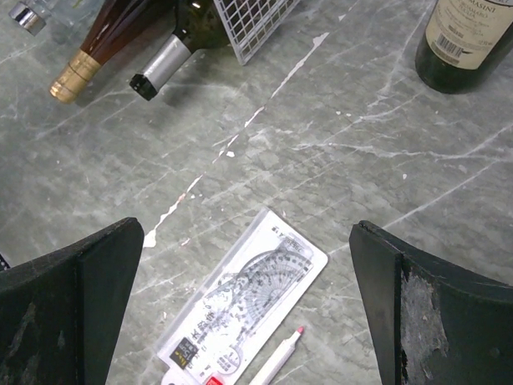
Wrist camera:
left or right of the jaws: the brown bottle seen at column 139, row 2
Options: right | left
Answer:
left
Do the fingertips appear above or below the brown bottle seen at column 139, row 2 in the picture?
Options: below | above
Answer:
below
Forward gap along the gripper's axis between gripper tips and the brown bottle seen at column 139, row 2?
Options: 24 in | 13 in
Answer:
13 in
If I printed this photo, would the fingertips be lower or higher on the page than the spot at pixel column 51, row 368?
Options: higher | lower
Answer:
higher
